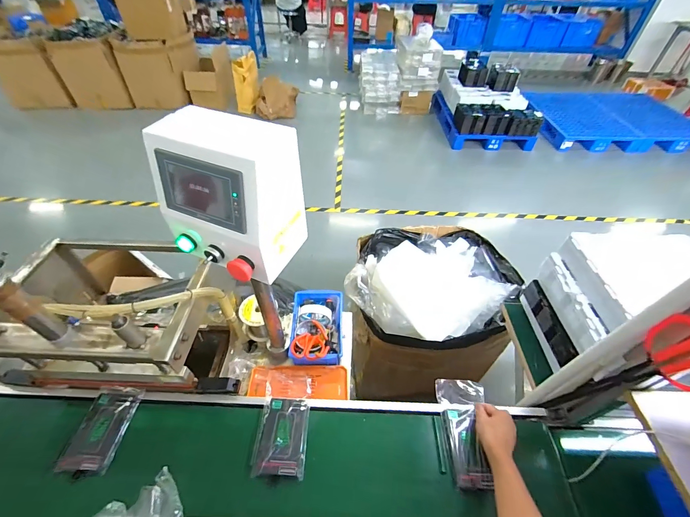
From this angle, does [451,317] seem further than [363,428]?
Yes

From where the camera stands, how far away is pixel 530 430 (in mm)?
656

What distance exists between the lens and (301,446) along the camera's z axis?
600mm

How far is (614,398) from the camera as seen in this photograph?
57.5 cm

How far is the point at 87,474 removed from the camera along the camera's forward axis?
1.820 ft

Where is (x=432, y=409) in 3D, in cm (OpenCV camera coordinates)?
(18.2, 31.5, 65.3)

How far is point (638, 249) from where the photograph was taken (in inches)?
24.13

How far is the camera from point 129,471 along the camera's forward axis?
57.9 cm

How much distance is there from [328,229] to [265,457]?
1.773m

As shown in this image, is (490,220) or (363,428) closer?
(363,428)

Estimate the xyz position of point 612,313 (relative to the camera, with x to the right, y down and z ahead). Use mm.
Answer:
(527, 108, 617)

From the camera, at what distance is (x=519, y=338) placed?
2.780ft

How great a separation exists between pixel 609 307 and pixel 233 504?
0.848m

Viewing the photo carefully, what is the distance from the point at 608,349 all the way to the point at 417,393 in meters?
0.710

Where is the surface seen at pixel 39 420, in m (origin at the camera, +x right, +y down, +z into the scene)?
(-0.738, 0.391, 0.756)

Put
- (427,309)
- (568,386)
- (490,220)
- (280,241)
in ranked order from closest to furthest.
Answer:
(280,241), (568,386), (427,309), (490,220)

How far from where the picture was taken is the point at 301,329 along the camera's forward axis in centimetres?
83.1

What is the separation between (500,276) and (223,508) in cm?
109.3

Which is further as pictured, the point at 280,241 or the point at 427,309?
the point at 427,309

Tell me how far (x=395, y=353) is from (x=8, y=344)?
1040mm

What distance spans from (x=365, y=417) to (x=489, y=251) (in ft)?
2.846

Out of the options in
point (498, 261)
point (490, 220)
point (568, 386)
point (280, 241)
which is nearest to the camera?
point (280, 241)

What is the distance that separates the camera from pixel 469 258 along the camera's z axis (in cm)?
124.2
